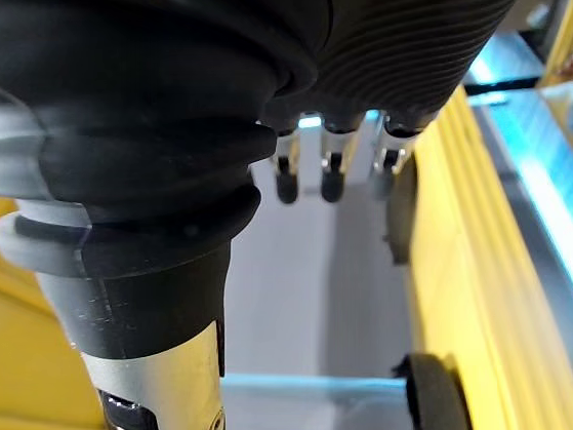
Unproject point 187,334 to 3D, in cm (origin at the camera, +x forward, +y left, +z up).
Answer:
(7.9, 2.6, -3.1)

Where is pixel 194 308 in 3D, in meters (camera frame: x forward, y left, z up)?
(0.077, 0.023, -0.023)

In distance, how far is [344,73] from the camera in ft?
0.279

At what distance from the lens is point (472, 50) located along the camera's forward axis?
0.256 ft

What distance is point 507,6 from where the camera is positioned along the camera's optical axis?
6.7 cm

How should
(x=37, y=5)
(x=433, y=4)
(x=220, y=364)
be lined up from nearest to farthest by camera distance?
(x=37, y=5)
(x=433, y=4)
(x=220, y=364)

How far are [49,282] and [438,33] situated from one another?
0.328 ft

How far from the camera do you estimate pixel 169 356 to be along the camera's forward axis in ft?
0.260

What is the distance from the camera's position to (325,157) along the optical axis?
181 mm

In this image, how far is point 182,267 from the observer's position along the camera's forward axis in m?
0.068

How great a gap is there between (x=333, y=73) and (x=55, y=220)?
0.073m

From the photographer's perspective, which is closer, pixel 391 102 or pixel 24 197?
pixel 24 197

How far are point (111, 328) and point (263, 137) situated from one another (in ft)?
0.183

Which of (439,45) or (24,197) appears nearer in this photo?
(24,197)

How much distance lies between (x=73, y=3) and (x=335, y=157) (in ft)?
0.479

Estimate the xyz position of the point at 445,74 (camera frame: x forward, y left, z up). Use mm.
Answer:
(85, -43, 38)

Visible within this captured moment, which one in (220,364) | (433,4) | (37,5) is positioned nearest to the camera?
(37,5)

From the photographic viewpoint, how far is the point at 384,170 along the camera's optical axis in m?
0.179

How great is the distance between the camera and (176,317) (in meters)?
0.075

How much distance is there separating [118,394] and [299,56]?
0.095 meters

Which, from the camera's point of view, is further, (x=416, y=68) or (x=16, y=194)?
(x=416, y=68)

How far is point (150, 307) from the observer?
0.070 metres

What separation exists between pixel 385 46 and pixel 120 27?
0.188ft
